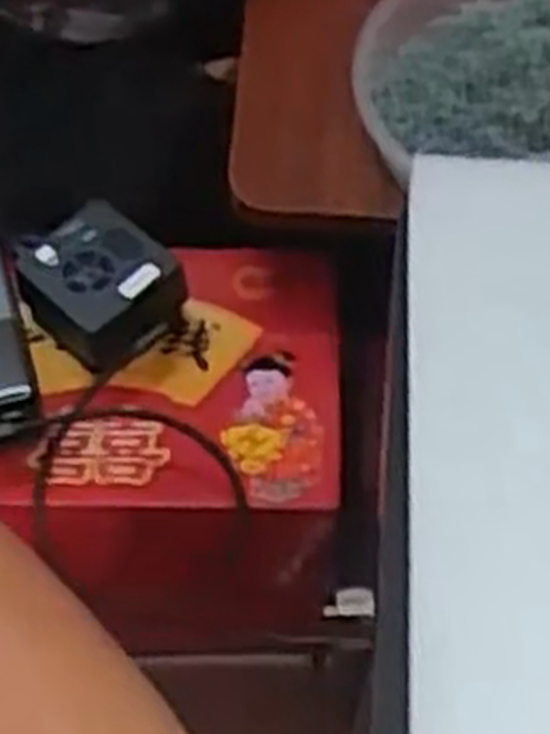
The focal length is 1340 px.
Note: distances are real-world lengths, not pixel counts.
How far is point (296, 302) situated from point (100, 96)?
0.878 feet

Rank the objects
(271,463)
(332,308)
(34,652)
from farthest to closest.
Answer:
(332,308) → (271,463) → (34,652)

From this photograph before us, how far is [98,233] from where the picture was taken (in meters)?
0.811

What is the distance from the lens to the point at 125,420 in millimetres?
763

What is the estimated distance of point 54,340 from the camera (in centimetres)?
82.7

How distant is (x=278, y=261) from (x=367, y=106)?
110 mm

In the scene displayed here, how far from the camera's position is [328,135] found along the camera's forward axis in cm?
80.5

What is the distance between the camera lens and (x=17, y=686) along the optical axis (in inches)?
11.57

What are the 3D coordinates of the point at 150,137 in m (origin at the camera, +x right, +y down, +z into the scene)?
(-0.095, -0.171, 1.023)

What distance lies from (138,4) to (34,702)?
0.827 metres

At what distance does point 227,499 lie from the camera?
74.7 cm

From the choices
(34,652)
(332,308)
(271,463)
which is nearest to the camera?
(34,652)

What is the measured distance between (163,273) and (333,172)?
11.3 cm

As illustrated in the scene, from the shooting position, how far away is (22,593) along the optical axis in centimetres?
31.7

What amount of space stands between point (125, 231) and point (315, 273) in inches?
4.95

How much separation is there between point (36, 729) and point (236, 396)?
0.520 metres

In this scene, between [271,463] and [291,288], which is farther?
[291,288]

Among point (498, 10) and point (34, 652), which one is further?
point (498, 10)

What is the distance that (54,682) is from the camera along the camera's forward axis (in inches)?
11.71

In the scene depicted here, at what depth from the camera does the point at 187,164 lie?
3.372 feet

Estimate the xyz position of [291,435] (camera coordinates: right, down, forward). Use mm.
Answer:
(9, 40, 774)

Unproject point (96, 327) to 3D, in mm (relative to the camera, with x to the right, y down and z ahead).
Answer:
(-106, -23, 792)
